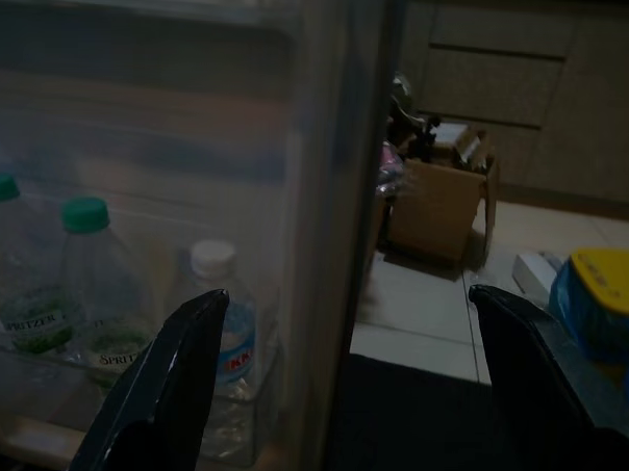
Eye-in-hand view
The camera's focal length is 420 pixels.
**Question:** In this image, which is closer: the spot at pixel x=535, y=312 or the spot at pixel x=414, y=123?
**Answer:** the spot at pixel x=535, y=312

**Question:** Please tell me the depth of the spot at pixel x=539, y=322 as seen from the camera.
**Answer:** 0.084m

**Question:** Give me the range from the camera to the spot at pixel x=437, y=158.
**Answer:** 1.091m

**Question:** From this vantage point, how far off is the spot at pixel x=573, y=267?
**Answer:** 0.852m

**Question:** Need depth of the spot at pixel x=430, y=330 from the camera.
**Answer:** 0.986m

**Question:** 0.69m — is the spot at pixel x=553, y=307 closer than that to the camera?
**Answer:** no

